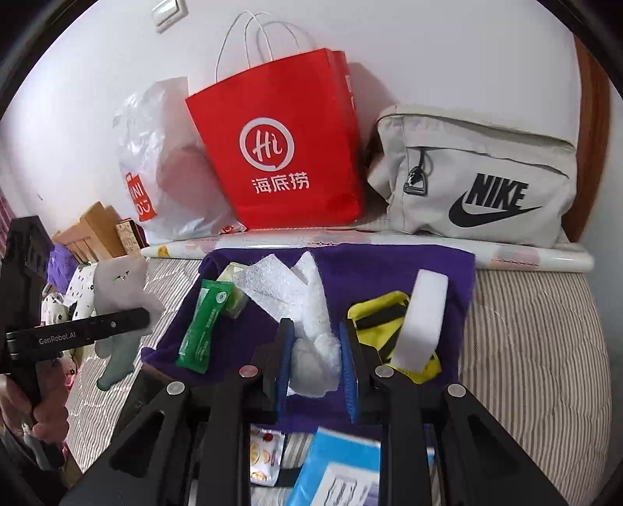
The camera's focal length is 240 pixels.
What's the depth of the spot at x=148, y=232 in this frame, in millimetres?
428 mm
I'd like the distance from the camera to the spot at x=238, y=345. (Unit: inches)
10.5 in
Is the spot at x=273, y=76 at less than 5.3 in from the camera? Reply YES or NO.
NO
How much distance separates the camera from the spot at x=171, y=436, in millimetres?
44 mm
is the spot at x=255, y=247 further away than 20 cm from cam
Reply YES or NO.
YES
